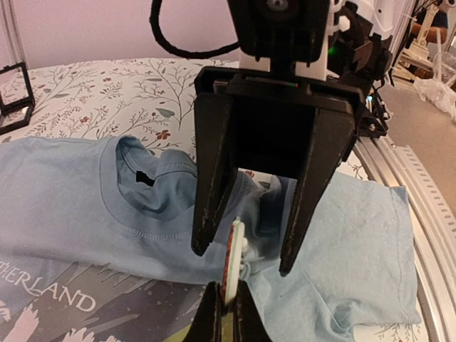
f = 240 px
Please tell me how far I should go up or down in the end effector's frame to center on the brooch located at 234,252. 0.8 in up
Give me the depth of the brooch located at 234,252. 3.4 in
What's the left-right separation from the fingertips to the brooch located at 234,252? 0.1 in to the right
